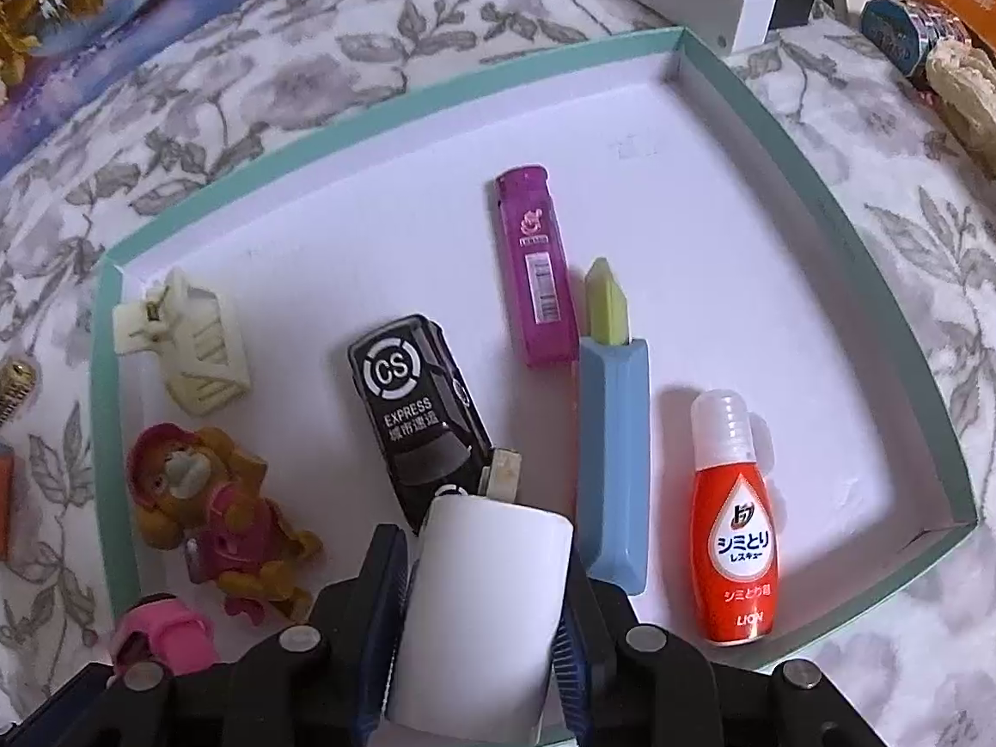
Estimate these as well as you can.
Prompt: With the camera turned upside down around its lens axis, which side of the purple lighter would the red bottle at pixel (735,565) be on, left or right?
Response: Left

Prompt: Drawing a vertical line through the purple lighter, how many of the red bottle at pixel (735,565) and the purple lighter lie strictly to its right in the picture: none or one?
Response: One

